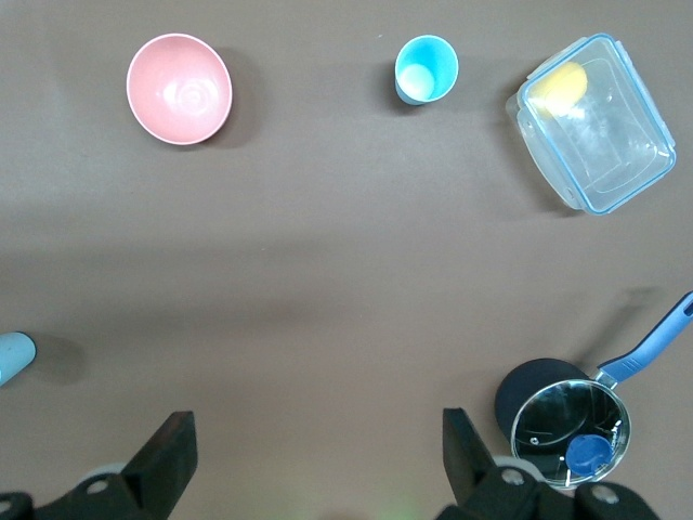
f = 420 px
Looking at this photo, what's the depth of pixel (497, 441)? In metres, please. 0.678 meters
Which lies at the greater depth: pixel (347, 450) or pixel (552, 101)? pixel (347, 450)
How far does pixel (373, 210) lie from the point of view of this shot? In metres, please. 0.608 meters
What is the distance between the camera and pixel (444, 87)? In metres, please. 0.532 meters
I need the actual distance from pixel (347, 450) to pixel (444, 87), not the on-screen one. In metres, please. 0.563 meters
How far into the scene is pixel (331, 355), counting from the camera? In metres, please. 0.649 meters
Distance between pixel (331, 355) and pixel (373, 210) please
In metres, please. 0.231 meters
